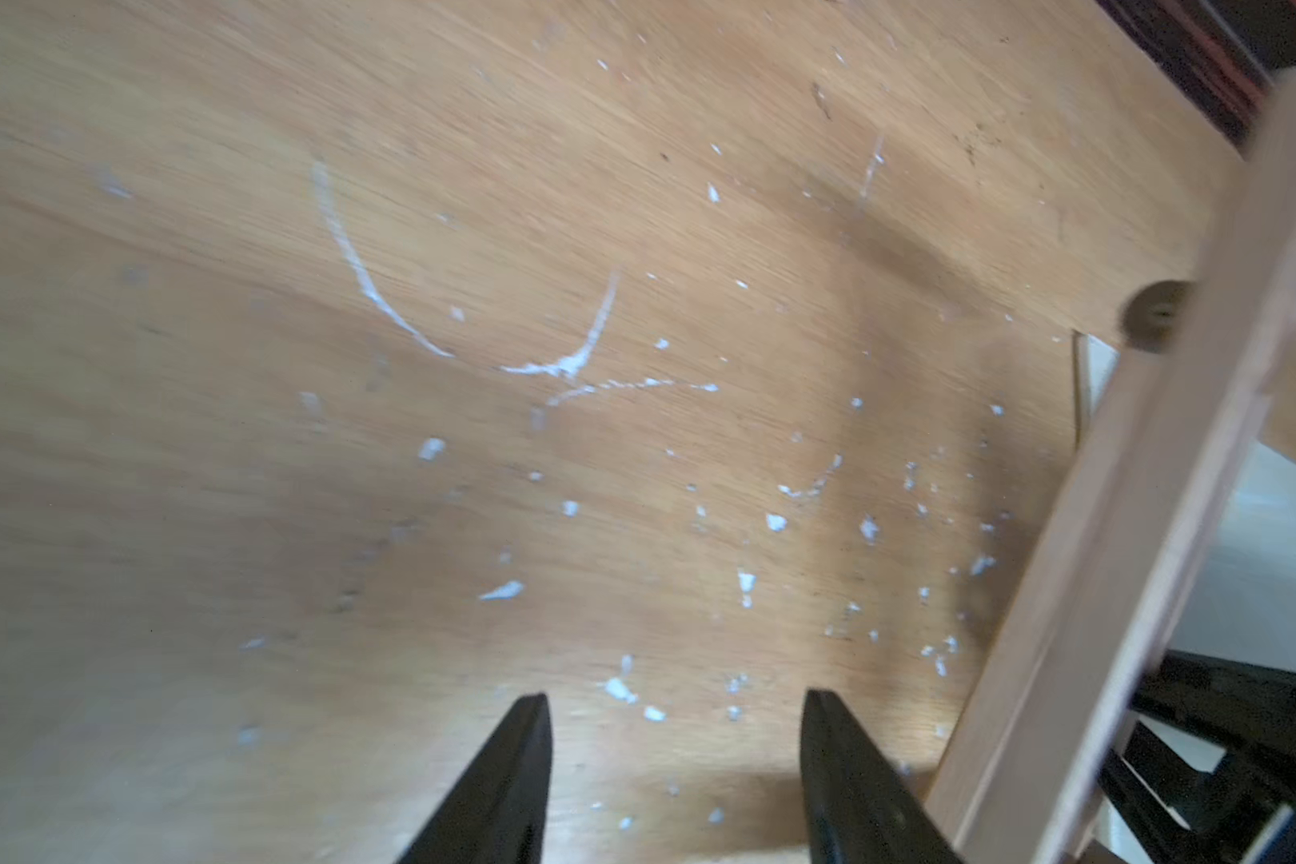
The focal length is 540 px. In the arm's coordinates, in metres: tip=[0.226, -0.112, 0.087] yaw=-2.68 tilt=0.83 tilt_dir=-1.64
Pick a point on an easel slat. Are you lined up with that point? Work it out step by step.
Easel slat: pixel (1175, 512)
Spot straight below the gripper: (536, 648)
Gap right in the picture ≈ 0.146 m
Gap up in the picture ≈ 0.037 m
Picture right, in the arm's axes = (cos(yaw), sin(yaw)) = (cos(-2.68), sin(-2.68)) = (-0.895, -0.445)
Picture up, in the arm's axes = (-sin(yaw), cos(yaw)) = (0.445, -0.895)
Move = gap right × picture right + gap up × picture up = 0.146 × (-0.895, -0.445) + 0.037 × (0.445, -0.895) = (-0.114, -0.098) m
New position = tip + move = (0.226, -0.112) + (-0.114, -0.098) = (0.112, -0.210) m
Distance to move = √((-0.114)² + (-0.098)²) = 0.150 m
Lined up (within 0.02 m)? 0.150 ≥ 0.02, so no
